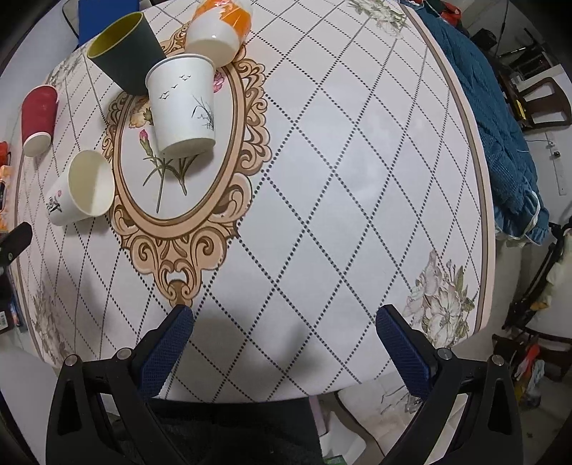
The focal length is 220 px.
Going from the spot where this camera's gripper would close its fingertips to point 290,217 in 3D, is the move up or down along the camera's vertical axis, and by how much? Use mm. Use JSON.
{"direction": "up", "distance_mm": 61}

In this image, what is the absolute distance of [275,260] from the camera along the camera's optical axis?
0.689 feet

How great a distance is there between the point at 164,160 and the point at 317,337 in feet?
0.807

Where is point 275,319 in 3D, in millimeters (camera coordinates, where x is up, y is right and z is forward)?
(-77, -8, 213)

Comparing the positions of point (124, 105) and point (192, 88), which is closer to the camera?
point (192, 88)

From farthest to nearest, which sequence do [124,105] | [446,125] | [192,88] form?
[446,125]
[124,105]
[192,88]

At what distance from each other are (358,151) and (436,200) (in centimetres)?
11.7

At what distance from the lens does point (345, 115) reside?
0.681ft

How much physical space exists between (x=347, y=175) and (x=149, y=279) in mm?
235

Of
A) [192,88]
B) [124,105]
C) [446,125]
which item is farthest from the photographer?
[446,125]

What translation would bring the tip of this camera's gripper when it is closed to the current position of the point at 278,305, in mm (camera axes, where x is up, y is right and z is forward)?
(-25, -6, 83)

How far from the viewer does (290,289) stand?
0.212 meters

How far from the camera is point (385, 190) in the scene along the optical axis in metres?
0.214

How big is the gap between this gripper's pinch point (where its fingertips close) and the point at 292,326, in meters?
0.098

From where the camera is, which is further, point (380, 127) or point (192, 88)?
point (380, 127)

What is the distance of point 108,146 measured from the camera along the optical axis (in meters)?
0.189

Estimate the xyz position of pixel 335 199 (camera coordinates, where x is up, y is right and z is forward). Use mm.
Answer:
(43, 51, 211)

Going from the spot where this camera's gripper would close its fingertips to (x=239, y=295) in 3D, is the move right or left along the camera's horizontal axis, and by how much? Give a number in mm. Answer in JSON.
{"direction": "left", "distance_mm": 45}

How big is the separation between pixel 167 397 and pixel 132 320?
11.6 cm

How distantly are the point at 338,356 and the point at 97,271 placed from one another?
0.303 meters

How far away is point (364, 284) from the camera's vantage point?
217 millimetres

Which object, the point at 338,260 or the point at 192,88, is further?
the point at 338,260

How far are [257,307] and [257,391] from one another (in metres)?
0.110

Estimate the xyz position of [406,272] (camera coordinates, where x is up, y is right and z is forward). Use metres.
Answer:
(-0.033, 0.138, 0.221)

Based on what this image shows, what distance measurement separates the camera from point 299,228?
0.689 ft

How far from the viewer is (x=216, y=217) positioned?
20.5 centimetres

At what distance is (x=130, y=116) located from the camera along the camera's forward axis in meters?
0.190
